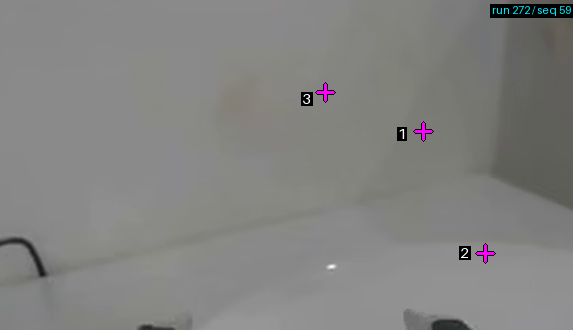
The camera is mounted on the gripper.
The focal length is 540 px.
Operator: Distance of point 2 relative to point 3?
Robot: 0.280 m
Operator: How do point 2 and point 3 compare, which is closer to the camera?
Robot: point 2
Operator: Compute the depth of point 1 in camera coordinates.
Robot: 0.639 m
